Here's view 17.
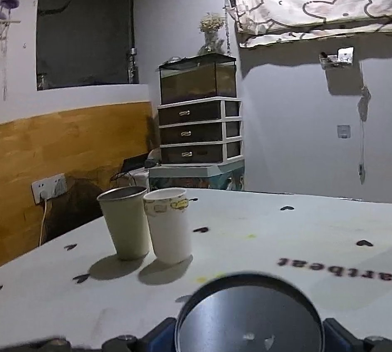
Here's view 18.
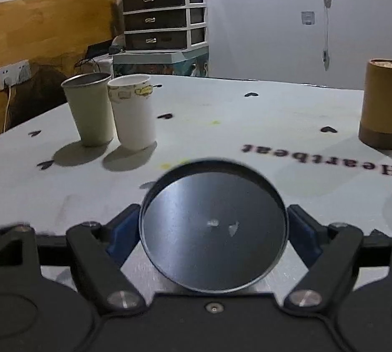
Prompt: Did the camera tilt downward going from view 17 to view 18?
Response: yes

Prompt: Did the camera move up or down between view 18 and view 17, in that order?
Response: up

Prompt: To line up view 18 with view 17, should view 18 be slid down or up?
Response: down

